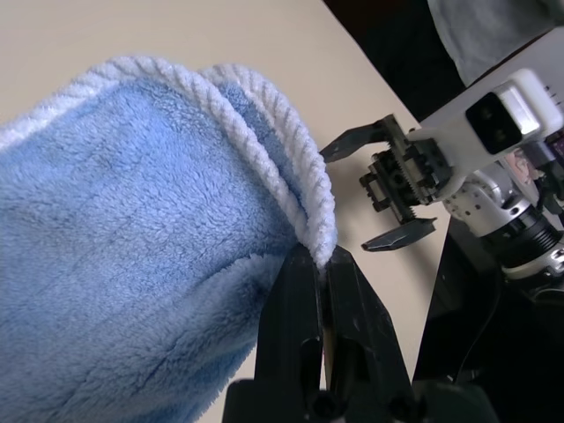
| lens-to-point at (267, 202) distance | 0.134 m |
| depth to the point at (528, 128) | 0.181 m |
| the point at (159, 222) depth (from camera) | 0.128 m |
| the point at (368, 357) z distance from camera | 0.070 m |
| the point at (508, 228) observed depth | 0.272 m |
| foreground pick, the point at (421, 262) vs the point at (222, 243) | The point at (222, 243) |
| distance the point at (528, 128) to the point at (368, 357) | 0.174 m |
